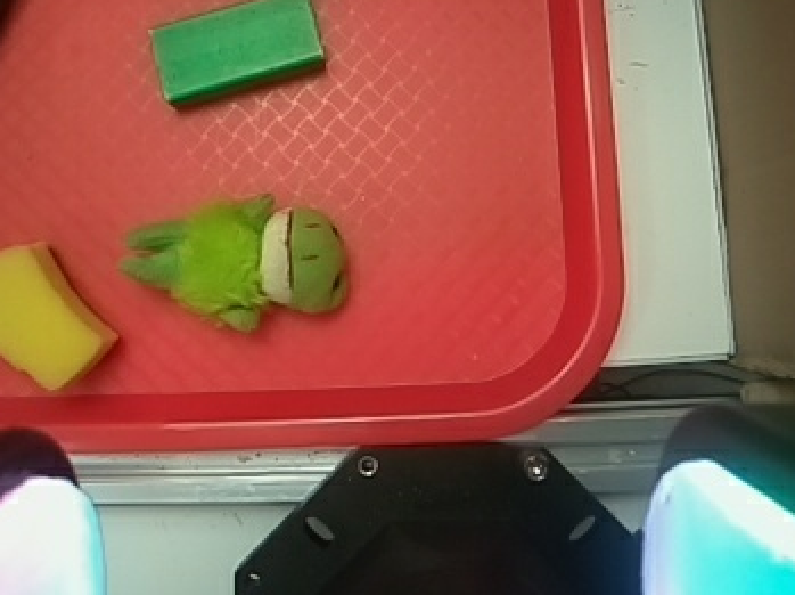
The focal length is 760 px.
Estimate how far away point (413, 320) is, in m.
0.29
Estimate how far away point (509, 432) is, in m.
0.27
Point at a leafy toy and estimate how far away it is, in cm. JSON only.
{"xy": [244, 258], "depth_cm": 26.0}
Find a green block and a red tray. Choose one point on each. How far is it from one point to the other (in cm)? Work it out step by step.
Green block: at (240, 49), depth ≈ 28.0 cm
Red tray: at (577, 106), depth ≈ 28.5 cm
Offset in the image plane ≈ 12.9 cm
Depth offset = 28.5 − 28.0 = 0.5 cm
Total distance = √(offset in the image plane² + depth offset²) = √(12.9² + 0.5²) = 12.9 cm
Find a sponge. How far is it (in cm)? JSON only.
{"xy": [26, 315], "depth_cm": 26.9}
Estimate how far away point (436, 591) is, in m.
0.21
